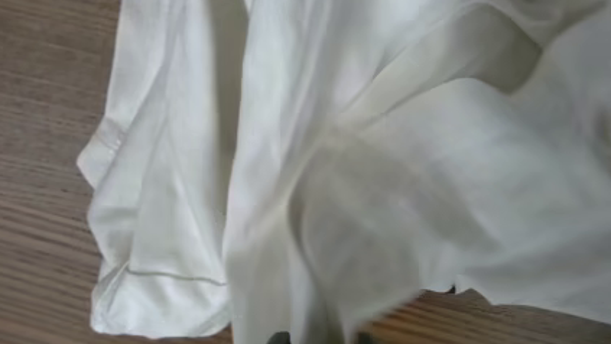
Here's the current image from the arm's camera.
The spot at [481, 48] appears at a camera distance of 164 millimetres.
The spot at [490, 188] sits 185 millimetres from the camera.
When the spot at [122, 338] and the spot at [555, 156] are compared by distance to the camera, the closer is the spot at [555, 156].
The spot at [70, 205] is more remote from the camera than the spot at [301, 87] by 47 millimetres.
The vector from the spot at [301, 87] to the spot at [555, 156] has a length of 102 millimetres.
